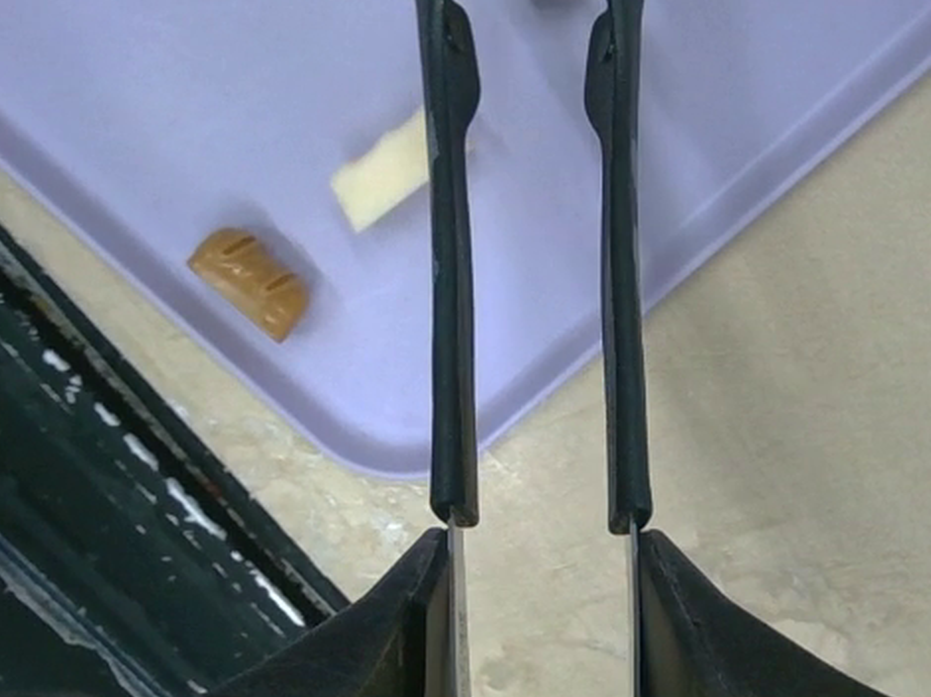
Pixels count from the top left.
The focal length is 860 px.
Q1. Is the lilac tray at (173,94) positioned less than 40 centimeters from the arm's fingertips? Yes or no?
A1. Yes.

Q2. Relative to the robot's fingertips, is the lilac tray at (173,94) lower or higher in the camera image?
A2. Higher.

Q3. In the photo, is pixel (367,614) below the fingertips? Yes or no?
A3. Yes.

